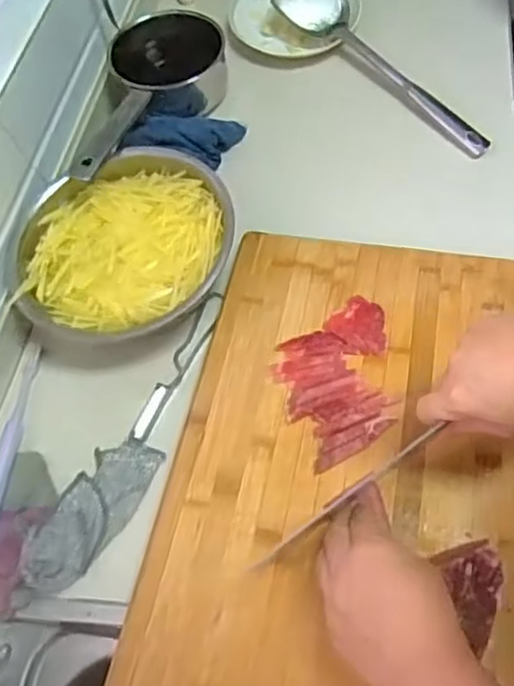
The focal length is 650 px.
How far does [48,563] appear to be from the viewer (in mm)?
634

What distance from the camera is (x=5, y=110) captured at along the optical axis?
2.602 ft

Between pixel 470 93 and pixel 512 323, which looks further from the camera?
pixel 470 93

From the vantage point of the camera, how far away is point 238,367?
0.66 m

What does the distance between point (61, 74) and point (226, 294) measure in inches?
14.87

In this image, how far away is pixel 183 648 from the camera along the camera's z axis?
1.889 ft

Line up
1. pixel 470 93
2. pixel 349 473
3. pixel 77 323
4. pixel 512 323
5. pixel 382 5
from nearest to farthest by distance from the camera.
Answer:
pixel 512 323 < pixel 349 473 < pixel 77 323 < pixel 470 93 < pixel 382 5

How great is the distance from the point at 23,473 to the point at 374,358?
1.086ft

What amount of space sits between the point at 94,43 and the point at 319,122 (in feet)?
1.00

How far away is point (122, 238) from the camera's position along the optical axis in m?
0.69

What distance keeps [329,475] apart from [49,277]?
0.33 meters

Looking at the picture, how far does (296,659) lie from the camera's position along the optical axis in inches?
22.01

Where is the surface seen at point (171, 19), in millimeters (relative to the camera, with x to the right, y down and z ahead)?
(-111, -418, 804)

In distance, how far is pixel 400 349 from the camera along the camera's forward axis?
630mm

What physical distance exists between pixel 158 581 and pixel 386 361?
0.840ft

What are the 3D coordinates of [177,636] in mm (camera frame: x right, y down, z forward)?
(-51, 210, 580)

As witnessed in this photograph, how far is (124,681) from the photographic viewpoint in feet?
1.88

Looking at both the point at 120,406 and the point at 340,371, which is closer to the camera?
the point at 340,371

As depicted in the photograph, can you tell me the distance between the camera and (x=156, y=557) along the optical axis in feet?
1.99

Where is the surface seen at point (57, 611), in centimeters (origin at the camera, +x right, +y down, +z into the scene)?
(-14.9, 20.2, 62.7)

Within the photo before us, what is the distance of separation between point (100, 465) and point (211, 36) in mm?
525

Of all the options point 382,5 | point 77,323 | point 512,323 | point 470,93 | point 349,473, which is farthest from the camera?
point 382,5
